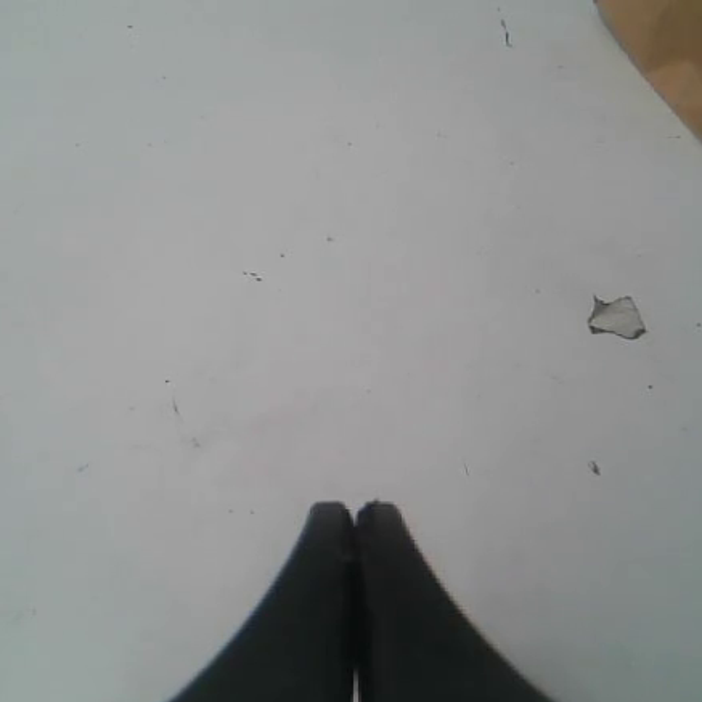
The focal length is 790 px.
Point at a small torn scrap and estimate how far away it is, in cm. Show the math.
Pixel: (619, 317)
Endpoints: (593, 311), (641, 320)
Apparent size = √((641 − 593)² + (320 − 311)²) = 49 px
True size ≈ 1.7 cm
Distance from the camera = focal length × true size ÷ apparent size = 790 × 1.7 ÷ 49 = 27.4 cm
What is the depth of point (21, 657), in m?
0.22
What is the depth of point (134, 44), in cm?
42.9
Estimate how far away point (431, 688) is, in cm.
7.1
